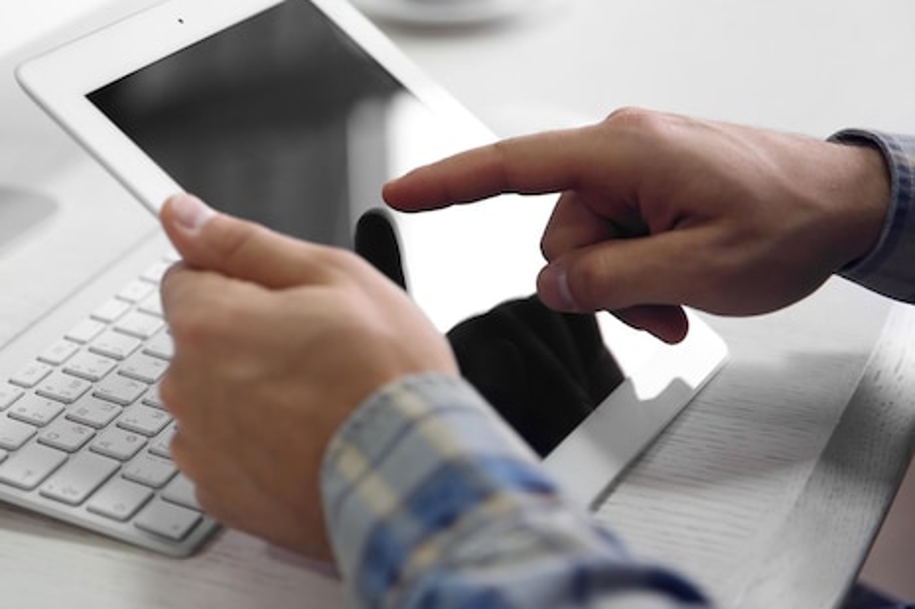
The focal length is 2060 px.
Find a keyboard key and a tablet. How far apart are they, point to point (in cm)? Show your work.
Keyboard key: at (79, 477), depth ≈ 68.8 cm
Tablet: at (326, 162), depth ≈ 75.9 cm
Offset in the image plane ≈ 13.5 cm
Depth offset = 75.9 - 68.8 = 7.1 cm
Distance = √(offset in the image plane² + depth offset²) = √(13.5² + 7.1²) = 15.3 cm
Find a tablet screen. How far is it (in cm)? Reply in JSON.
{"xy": [326, 170], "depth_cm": 75.6}
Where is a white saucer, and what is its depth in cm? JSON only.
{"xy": [460, 12], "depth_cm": 107.3}
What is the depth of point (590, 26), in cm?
107.0
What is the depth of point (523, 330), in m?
0.73
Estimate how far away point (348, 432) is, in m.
0.62
